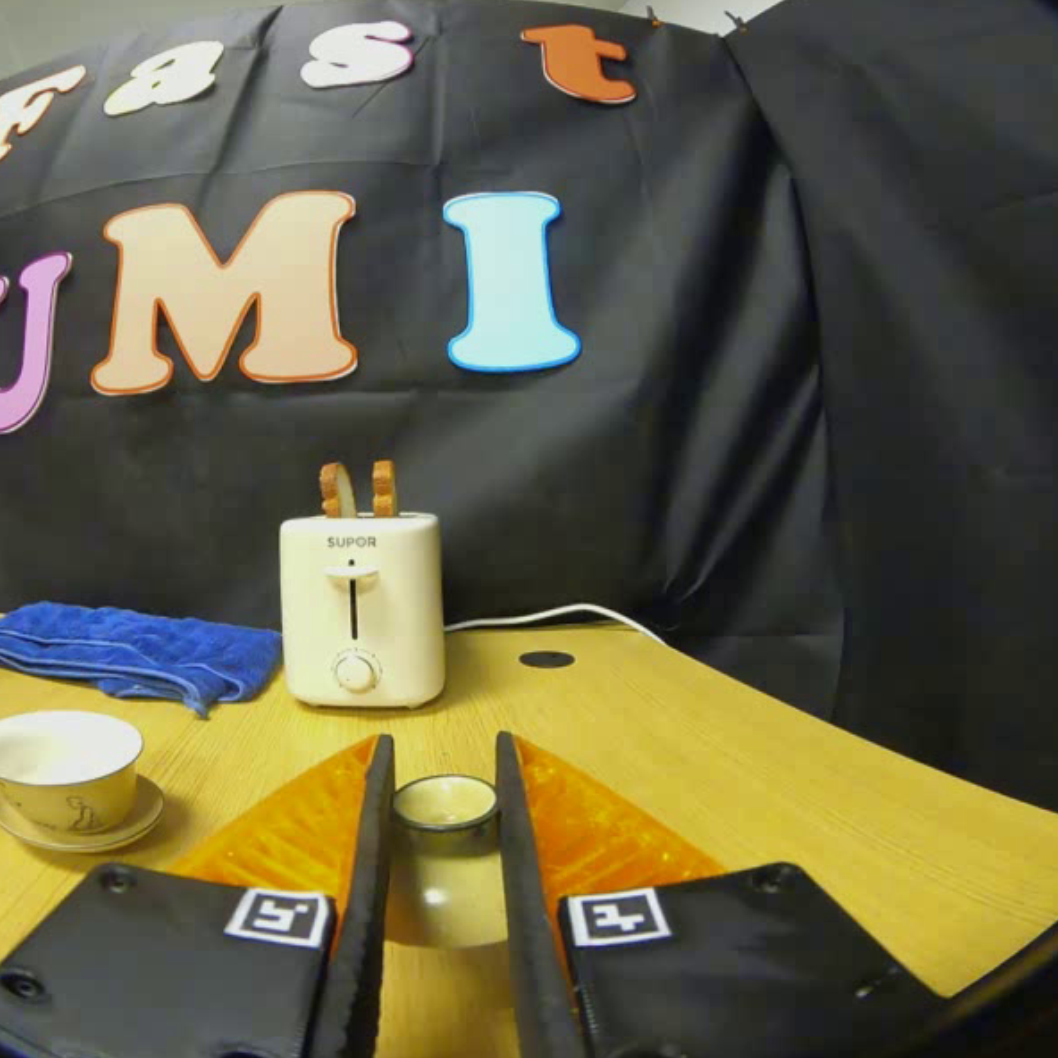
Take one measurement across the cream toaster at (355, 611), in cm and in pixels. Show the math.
Actual span ≈ 12.9 cm
Edge pixels: (282, 613), (441, 609)
Span in pixels = √((441 - 282)² + (613 - 609)²) = 159 px
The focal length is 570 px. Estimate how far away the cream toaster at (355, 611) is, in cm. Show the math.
Distance = focal length × actual span / span in pixels = 570 × 12.9 / 159 = 46.2 cm
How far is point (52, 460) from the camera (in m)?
0.727
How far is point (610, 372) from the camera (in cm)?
70.6
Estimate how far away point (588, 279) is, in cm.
72.6
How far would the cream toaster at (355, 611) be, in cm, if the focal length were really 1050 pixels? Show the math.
Distance = focal length × actual span / span in pixels = 1050 × 12.9 / 159 = 85.2 cm
